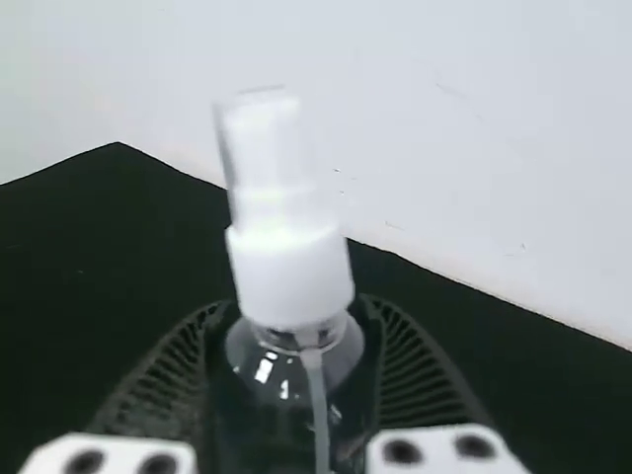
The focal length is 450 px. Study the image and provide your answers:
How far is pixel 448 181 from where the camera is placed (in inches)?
10.72

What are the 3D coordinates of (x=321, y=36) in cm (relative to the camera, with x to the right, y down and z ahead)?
(0.7, -12.3, 28.2)

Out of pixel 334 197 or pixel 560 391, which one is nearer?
pixel 560 391

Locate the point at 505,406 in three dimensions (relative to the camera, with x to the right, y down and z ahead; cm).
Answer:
(8.5, 7.6, 19.7)

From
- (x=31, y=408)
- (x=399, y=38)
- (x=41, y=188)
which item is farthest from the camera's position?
(x=41, y=188)

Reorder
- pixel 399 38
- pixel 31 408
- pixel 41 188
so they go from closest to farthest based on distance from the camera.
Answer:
pixel 31 408, pixel 399 38, pixel 41 188

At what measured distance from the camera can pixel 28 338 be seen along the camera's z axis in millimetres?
223

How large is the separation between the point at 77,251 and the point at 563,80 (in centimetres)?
28.9

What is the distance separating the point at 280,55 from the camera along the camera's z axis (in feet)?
0.997

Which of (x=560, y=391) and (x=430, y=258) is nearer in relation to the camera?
(x=560, y=391)

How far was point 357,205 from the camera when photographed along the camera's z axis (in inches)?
12.41

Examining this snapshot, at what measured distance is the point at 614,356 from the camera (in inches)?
8.55

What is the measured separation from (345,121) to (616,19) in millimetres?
151

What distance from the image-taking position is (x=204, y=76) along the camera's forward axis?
350 millimetres

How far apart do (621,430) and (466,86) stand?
179 mm

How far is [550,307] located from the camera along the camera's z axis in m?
0.264

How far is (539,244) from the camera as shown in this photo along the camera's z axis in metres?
0.256

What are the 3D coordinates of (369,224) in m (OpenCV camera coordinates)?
(0.042, -0.005, 0.315)

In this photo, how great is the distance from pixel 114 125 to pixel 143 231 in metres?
0.195

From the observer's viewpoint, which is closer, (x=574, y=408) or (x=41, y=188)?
(x=574, y=408)

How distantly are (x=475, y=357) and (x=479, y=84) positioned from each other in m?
0.143

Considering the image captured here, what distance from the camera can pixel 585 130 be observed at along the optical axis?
0.223 metres

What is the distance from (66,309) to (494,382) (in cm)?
21.8
